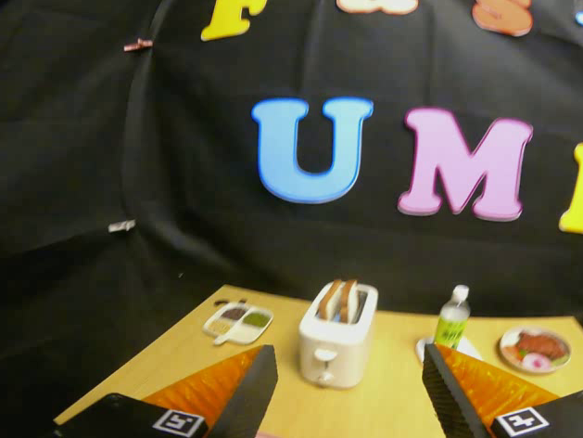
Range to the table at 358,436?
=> 39.0 cm
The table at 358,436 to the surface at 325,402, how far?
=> 11.3 cm
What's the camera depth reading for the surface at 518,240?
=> 70.8 cm
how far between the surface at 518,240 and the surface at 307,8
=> 103.4 cm
